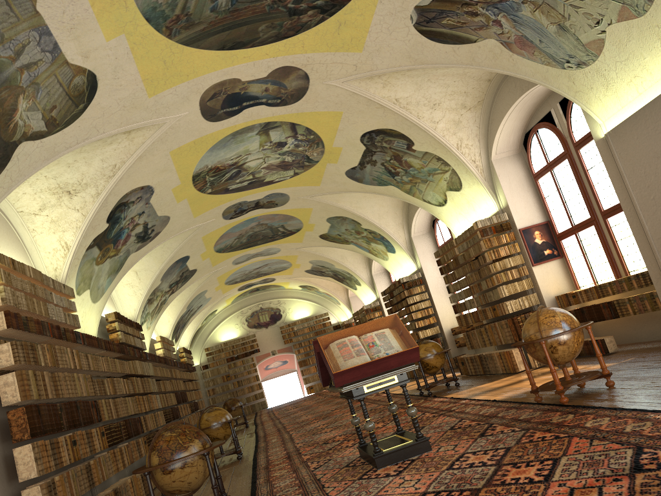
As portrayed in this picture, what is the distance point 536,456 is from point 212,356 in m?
32.8

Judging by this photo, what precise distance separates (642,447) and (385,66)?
29.4 feet

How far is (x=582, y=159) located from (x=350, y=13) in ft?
20.2

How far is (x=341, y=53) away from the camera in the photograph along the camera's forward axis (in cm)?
1140

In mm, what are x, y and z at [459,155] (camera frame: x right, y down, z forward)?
(3278, -2649, 14567)

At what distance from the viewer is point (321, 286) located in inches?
1452

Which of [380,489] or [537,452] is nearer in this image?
[537,452]

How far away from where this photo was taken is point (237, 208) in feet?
64.4

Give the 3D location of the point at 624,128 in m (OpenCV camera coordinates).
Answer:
(5.05, -2.25, 9.83)

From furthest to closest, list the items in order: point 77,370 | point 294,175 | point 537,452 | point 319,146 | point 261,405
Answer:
point 261,405, point 294,175, point 319,146, point 77,370, point 537,452

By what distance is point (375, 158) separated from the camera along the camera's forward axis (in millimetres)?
16447

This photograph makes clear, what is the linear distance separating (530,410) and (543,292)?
245 inches

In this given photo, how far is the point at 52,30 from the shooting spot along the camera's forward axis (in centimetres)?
769

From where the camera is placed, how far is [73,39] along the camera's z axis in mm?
8095

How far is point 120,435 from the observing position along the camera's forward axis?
1335 centimetres

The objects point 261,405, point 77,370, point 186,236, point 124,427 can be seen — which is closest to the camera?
point 77,370

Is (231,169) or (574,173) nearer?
(574,173)

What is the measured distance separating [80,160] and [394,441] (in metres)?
8.21

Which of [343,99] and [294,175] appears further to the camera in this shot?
[294,175]

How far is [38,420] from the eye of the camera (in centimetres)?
877

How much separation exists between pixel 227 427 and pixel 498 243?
8096mm

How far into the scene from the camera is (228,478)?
37.3ft

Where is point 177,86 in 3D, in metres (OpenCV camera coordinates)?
(-2.89, -3.27, 10.82)
